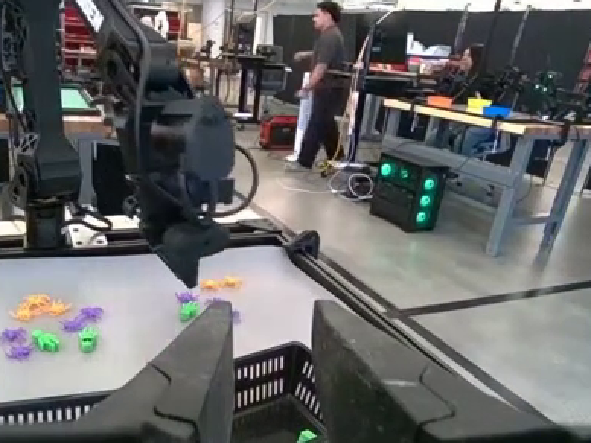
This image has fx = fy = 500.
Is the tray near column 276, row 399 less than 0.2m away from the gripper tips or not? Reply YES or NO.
NO
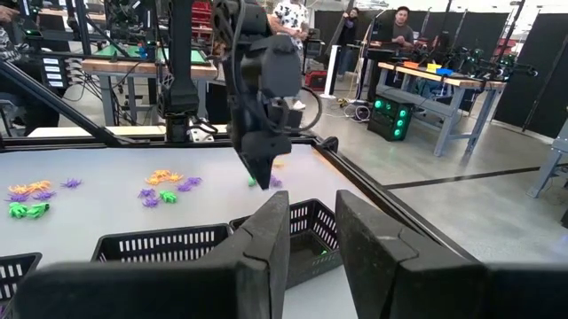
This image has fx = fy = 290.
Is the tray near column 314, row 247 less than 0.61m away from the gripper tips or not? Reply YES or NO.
YES
